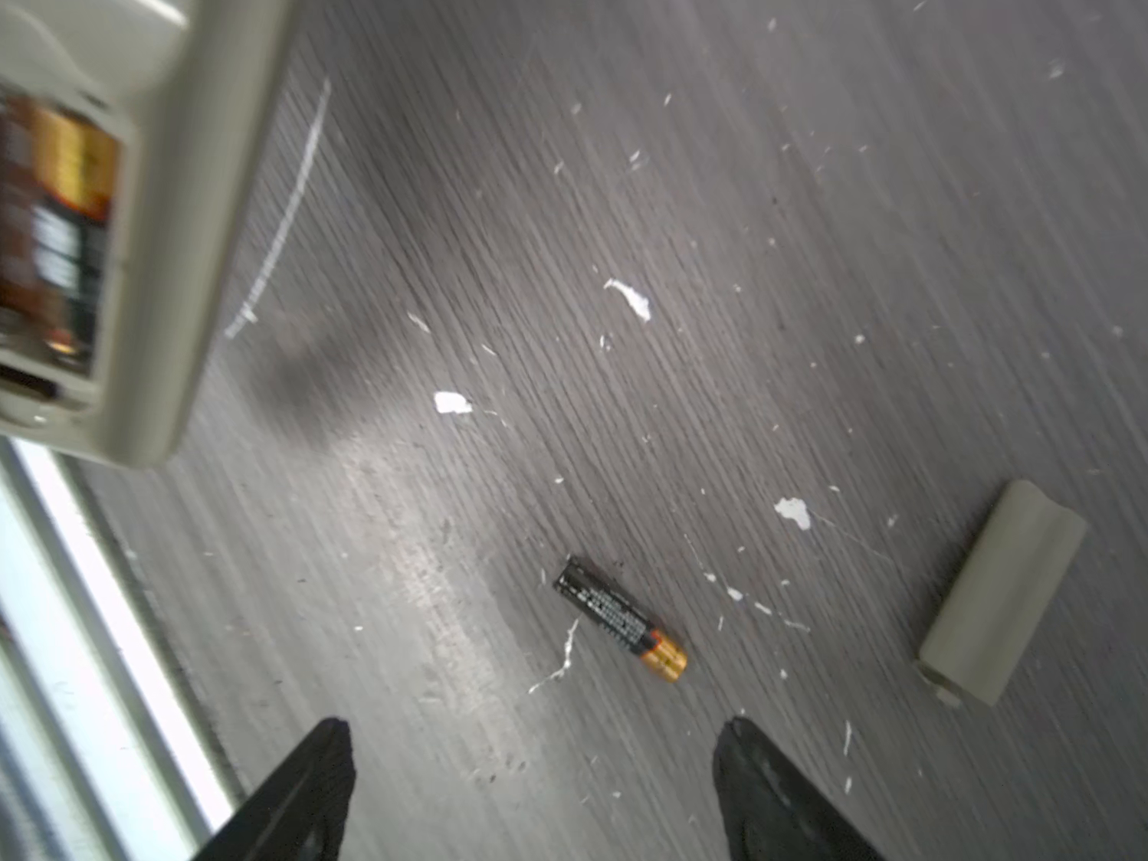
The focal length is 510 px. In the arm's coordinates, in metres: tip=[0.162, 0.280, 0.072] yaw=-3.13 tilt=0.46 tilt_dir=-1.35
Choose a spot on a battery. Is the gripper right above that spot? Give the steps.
Battery: pixel (582, 586)
Going straight down, the gripper lands at: (553, 621)
Error right in the picture ≈ 0.008 m
Error up in the picture ≈ 0.013 m
Picture right, in the arm's axes = (cos(yaw), sin(yaw)) = (cos(-3.13), sin(-3.13)) = (-1.000, -0.012)
Picture up, in the arm's axes = (-sin(yaw), cos(yaw)) = (0.012, -1.000)
Move = error right × picture right + error up × picture up = 0.008 × (-1.000, -0.012) + 0.013 × (0.012, -1.000) = (-0.008, -0.013) m
New position = tip + move = (0.162, 0.280) + (-0.008, -0.013) = (0.154, 0.267) m
Distance to move = √((-0.008)² + (-0.013)²) = 0.015 m
Lined up (within 0.02 m)? 0.015 < 0.02, so yes
